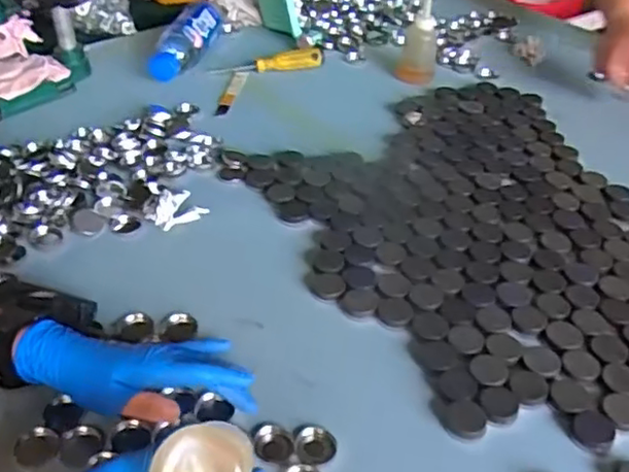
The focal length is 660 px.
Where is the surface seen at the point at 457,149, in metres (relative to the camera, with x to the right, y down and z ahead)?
(0.190, -0.114, 0.888)

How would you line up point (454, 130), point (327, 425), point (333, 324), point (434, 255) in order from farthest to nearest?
point (454, 130), point (434, 255), point (333, 324), point (327, 425)

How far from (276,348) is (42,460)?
0.221m

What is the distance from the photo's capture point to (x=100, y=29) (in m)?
1.152

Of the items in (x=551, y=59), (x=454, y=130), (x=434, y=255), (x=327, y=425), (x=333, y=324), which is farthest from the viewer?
(x=551, y=59)

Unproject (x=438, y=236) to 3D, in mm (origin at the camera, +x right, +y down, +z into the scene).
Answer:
(138, 1, 746)

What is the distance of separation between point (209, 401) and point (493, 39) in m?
0.855

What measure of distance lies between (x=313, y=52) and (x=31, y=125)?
445mm

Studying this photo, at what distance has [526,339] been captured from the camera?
0.634 metres

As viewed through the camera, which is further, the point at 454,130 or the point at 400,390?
the point at 454,130

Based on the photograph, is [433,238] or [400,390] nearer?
[400,390]

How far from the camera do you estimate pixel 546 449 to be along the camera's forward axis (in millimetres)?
546

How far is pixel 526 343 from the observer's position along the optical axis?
2.069ft

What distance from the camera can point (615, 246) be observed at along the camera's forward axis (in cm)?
74.0

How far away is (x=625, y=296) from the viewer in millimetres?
682

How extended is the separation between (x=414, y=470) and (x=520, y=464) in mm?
86

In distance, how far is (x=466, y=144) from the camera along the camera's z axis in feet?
2.943

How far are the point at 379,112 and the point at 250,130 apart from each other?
0.629ft

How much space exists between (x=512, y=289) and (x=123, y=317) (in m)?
0.392

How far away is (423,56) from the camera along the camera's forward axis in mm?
1025

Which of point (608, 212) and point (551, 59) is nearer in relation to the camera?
point (608, 212)

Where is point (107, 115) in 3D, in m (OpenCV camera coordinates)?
(-0.326, -0.189, 1.033)

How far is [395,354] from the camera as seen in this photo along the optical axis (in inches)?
24.35
